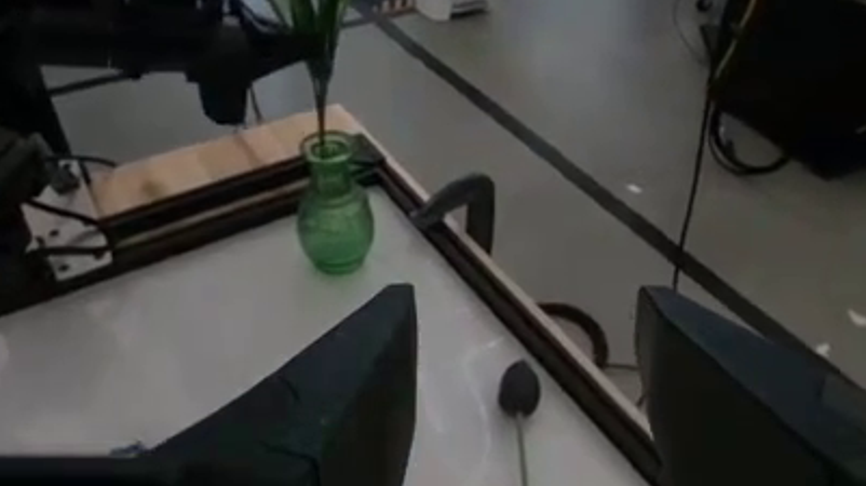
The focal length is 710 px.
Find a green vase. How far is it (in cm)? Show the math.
Position in the image: (333, 214)
Edge pixels: (335, 132), (335, 273)
Apparent size = 273 − 132 = 141 px
Real size ≈ 13.5 cm
Depth = focal length × real size / apparent size = 710 × 13.5 / 141 = 68.0 cm
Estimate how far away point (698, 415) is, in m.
0.08
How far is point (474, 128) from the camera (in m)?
2.44
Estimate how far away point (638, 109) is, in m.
2.56
